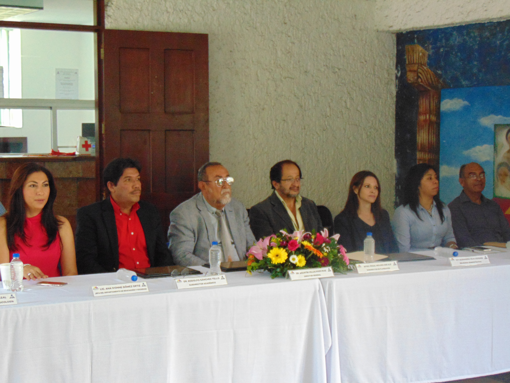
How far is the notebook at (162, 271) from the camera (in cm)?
580.3
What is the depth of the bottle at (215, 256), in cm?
574.9
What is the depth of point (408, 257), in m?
6.301
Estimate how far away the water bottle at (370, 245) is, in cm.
611.0
